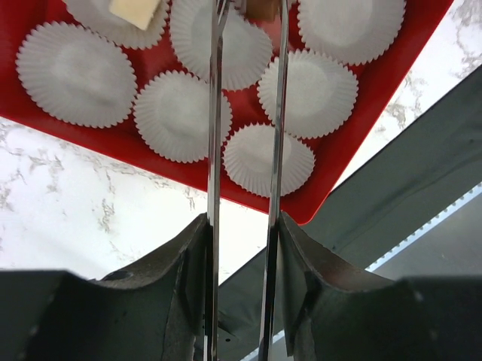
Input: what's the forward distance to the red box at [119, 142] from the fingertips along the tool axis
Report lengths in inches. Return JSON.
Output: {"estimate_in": 3.6}
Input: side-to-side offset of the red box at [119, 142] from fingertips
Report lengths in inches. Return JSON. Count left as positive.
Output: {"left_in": 3.8}
